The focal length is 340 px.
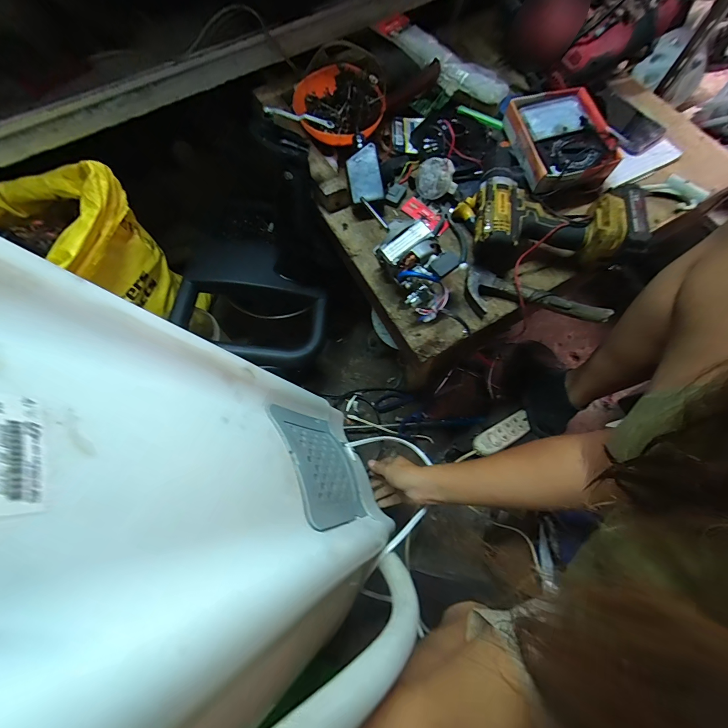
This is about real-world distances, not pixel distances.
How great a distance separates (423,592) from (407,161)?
78.0 cm

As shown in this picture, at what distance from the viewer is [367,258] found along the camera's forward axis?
535mm

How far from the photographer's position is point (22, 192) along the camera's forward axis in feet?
1.858

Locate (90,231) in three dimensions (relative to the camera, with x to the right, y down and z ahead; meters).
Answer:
(-0.423, -0.205, 0.523)

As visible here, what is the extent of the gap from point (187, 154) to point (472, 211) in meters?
0.615

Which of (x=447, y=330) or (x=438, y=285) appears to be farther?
(x=447, y=330)

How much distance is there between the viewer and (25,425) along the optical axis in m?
0.150

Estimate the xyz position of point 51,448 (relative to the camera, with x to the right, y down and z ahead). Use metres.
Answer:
(-0.143, 0.039, 0.154)

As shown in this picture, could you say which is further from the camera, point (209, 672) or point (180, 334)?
point (180, 334)

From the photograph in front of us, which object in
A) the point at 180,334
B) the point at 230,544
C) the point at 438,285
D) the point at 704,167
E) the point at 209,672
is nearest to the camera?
the point at 209,672

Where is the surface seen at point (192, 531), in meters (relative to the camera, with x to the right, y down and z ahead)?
(-0.103, 0.100, 0.202)

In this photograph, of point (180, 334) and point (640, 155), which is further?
point (640, 155)

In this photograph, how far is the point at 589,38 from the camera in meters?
0.572

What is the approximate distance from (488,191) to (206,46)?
20.24 inches

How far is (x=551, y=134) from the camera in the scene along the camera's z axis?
0.523 metres

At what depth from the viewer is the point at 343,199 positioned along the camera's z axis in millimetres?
551

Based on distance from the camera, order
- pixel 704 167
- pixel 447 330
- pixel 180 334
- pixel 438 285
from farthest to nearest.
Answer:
pixel 704 167 > pixel 447 330 > pixel 438 285 > pixel 180 334

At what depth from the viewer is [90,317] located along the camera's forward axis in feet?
0.696

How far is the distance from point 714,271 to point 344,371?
64.3 cm

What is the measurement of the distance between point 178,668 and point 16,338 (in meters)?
0.175

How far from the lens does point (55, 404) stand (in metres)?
0.167

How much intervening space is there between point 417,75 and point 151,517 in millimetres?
748

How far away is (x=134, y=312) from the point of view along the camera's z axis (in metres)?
0.253
